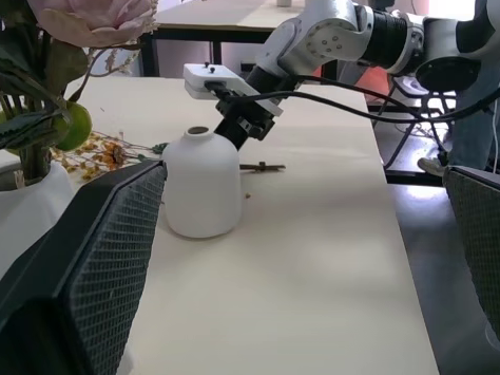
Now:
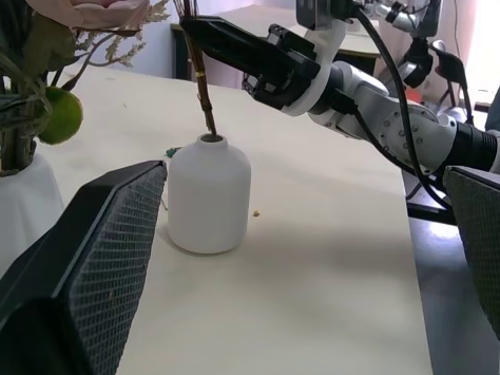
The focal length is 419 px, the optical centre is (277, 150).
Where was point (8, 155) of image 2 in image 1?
[31, 166]
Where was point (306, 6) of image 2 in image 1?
moved
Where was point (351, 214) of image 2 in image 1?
[334, 186]
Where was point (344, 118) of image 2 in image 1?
moved
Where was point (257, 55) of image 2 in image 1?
moved
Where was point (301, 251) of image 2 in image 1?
[293, 224]
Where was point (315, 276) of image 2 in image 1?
[309, 244]
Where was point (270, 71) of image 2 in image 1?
moved
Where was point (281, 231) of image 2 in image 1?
[272, 209]
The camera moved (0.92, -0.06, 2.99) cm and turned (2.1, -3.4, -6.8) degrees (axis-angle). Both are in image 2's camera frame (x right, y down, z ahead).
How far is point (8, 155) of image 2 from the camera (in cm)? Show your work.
Match in image 1: (31, 166)
Lens distortion: small
Corrected for the turn = (31, 166) rotated by (-2.1, 3.4, 6.8) degrees = (62, 154)
Shift in x = 62 − 8 = 54 px
Pixels from centre = 62 − 277 = -215 px
Depth = (focal length × move right − pixels from centre × move ahead) ÷ shift = (419 × 0.92 − (-215) × 2.99) ÷ 54 = (385.48 − (-642.85)) ÷ 54 = 1028.33 ÷ 54 = 19.0 cm
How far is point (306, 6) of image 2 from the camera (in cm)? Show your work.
Match in image 1: it moved, so can't triangulate
Estimated depth ≈ 32.3 cm
